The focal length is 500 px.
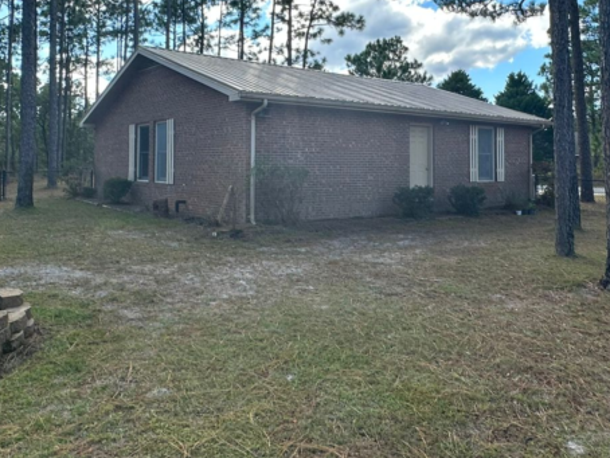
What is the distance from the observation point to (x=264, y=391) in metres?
3.09

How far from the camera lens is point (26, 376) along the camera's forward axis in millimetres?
3240

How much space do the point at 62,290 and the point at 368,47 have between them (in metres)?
30.5

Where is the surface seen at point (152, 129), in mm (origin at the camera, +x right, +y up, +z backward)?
(-3880, 2683, -12430)

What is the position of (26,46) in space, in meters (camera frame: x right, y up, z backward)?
(-6.87, 4.62, -11.67)

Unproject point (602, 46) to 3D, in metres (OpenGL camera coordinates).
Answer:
(3.22, 2.02, -5.07)

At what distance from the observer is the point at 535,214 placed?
43.3ft

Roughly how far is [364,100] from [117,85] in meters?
7.03

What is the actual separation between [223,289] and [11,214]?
27.0 ft

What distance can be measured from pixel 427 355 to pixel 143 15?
84.1 ft

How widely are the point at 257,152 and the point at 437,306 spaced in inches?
229

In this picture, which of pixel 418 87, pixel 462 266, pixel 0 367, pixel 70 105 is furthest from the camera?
pixel 70 105

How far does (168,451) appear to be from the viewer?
2.49 metres

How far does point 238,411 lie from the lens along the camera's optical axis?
2855mm

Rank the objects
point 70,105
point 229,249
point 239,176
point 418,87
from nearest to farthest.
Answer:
point 229,249 < point 239,176 < point 418,87 < point 70,105

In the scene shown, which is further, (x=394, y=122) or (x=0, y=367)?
(x=394, y=122)

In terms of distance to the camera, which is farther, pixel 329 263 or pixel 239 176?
pixel 239 176

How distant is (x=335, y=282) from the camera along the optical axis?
18.8 feet

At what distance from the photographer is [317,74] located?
13.8m

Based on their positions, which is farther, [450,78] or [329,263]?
[450,78]

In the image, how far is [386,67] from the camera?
3232cm

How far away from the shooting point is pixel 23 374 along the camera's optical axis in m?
3.28

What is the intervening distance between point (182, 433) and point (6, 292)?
2278 millimetres
